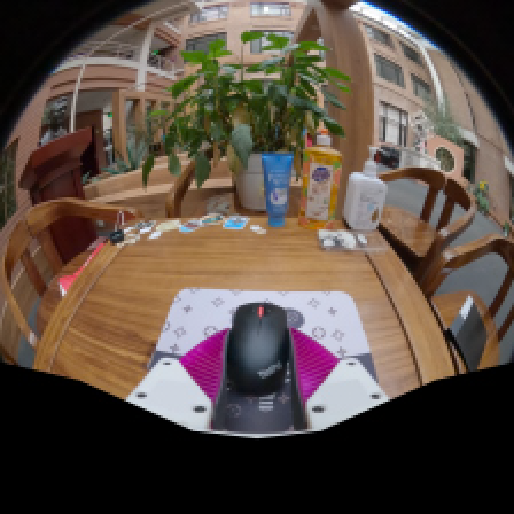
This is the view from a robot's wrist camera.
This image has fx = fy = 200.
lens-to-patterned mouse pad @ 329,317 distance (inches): 9.5
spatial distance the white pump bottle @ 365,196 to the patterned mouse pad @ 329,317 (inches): 11.3
